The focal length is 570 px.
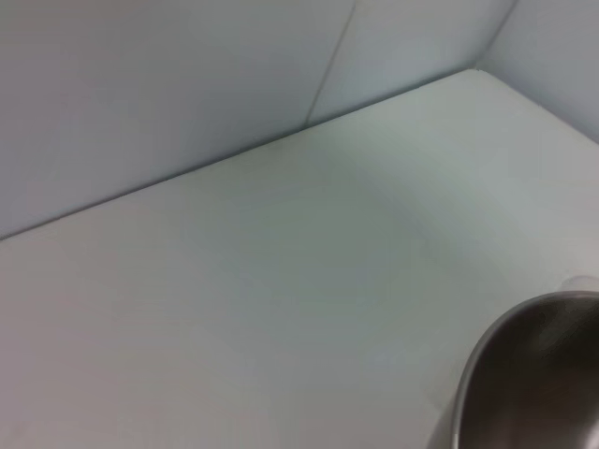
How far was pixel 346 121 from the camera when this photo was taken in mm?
565

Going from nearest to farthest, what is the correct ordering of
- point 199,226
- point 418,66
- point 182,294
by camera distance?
point 182,294, point 199,226, point 418,66

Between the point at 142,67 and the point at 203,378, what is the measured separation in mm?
183

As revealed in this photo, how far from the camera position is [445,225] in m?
0.493

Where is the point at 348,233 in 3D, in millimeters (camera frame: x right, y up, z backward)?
(43, -5, -445)

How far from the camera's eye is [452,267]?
45.4 centimetres

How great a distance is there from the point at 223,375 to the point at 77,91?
177mm

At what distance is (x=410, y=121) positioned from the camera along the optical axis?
0.608 m

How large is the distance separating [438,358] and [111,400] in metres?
0.208

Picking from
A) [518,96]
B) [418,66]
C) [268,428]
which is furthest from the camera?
[518,96]

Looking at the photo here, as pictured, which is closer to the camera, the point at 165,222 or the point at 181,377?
the point at 181,377

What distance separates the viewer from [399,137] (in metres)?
0.575

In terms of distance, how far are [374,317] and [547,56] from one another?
0.527 metres

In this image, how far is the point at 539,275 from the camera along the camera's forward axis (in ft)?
1.584

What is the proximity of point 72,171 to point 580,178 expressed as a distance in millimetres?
533

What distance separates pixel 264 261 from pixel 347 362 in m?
0.090

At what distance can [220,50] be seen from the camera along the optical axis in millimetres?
377

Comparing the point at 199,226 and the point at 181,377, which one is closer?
the point at 181,377

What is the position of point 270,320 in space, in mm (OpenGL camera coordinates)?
(-14, -59, -361)

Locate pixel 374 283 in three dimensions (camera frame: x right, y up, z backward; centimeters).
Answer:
(5.9, -4.1, -41.4)

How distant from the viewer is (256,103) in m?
0.452

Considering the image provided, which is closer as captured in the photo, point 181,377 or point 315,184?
point 181,377

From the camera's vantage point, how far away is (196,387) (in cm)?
31.3
